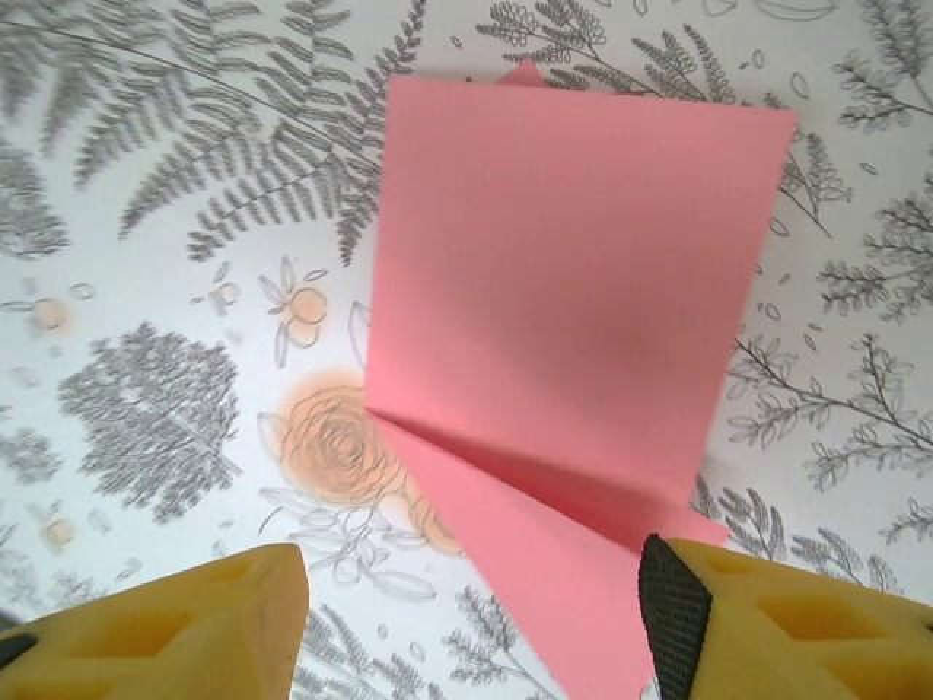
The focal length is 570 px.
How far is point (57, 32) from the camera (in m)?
0.158
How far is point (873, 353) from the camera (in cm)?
16.2
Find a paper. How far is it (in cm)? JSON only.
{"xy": [572, 234], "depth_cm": 14.5}
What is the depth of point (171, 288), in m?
0.169
